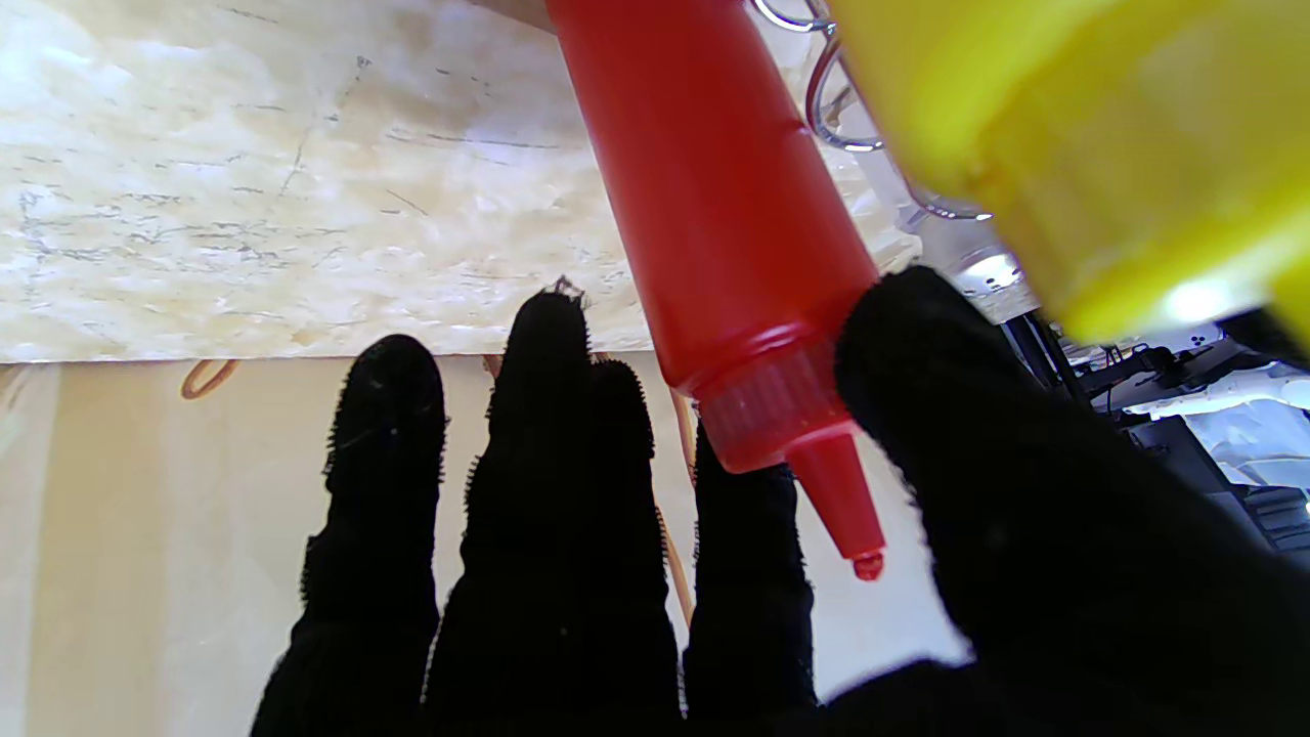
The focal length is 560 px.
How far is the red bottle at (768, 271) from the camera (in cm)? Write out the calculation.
True size: about 4.2 cm
Endpoints: (645, 310), (862, 242)
Size in pixels = sqrt((862 - 645)^2 + (310 - 242)^2) = 227 px
Depth = focal length * true size / size in pixels = 560 * 4.2 / 227 = 10.4 cm
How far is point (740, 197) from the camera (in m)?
0.099
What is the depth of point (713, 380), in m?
0.101
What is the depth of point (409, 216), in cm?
22.5
